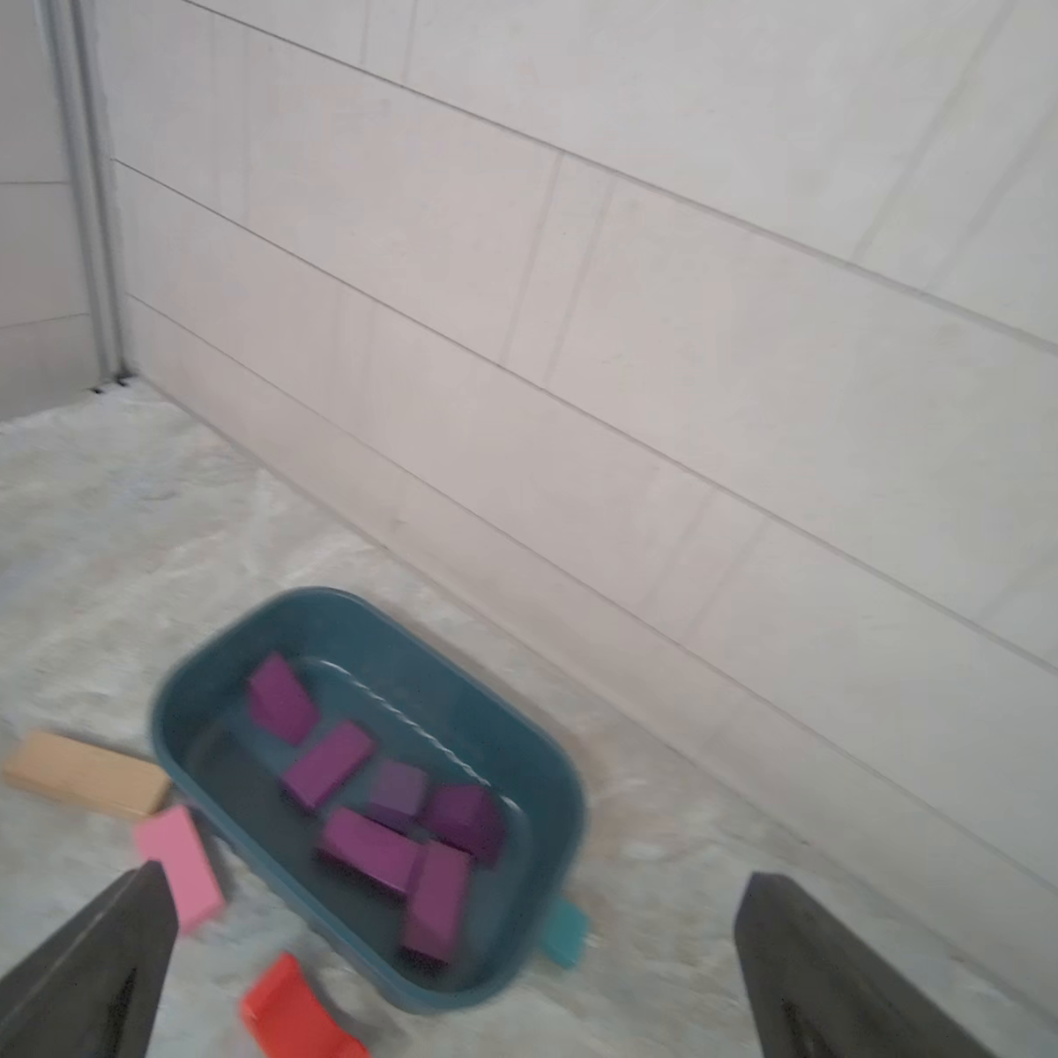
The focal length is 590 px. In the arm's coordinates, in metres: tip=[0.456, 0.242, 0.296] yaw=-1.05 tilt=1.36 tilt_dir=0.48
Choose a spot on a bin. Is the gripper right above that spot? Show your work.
Bin: pixel (170, 732)
Going straight down, the gripper lands: below the picture
Error right in the picture ≈ -0.131 m
Error up in the picture ≈ 0.176 m
Picture right, in the arm's axes = (cos(yaw), sin(yaw)) = (cos(-1.05), sin(-1.05)) = (0.498, -0.867)
Picture up, in the arm's axes = (-sin(yaw), cos(yaw)) = (0.867, 0.498)
Move = error right * picture right + error up * picture up = -0.131 * (0.498, -0.867) + 0.176 * (0.867, 0.498) = (0.087, 0.201) m
New position = tip + move = (0.456, 0.242) + (0.087, 0.201) = (0.543, 0.443) m
Length of the move = sqrt(0.087^2 + 0.201^2) = 0.219 m
Lined up (within 0.02 m)? 0.219 >= 0.02, so no
